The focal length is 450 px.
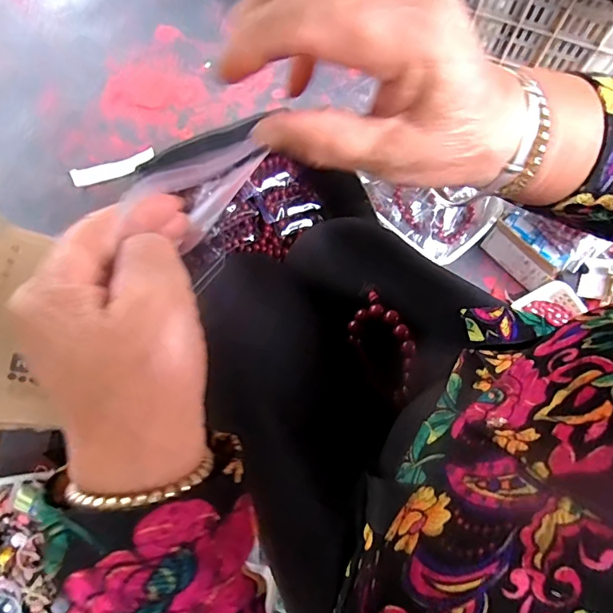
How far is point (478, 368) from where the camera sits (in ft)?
0.978

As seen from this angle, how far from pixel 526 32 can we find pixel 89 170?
91.9cm

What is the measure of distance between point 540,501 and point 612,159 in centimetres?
16.0

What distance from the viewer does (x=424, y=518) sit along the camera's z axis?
0.216 m

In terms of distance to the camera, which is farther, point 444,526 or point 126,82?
point 126,82

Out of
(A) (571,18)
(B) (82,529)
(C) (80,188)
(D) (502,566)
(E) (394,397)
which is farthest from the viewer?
(C) (80,188)

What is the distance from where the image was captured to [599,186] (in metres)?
0.219

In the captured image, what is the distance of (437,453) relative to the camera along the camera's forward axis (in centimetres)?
26.8

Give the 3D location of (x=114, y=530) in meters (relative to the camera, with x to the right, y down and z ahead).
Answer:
(-0.063, 0.073, 0.145)

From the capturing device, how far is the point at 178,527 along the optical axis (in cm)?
14.9

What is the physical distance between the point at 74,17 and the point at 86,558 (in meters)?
1.422

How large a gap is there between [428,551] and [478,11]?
0.999 meters

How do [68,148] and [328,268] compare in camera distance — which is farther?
[68,148]

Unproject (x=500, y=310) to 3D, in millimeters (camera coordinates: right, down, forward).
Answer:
(173, 4, 399)

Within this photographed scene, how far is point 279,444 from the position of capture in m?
0.382

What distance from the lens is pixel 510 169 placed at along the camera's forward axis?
0.199 meters

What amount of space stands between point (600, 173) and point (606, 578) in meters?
0.173

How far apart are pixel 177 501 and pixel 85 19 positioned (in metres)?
1.412

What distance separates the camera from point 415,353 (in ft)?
1.305

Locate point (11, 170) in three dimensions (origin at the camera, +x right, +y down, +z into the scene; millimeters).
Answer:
(-619, -285, 937)

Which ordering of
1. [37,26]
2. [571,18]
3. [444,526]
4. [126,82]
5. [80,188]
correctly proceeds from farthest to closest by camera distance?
[37,26], [126,82], [80,188], [571,18], [444,526]

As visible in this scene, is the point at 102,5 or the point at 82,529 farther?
the point at 102,5

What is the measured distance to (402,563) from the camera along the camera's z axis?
202mm
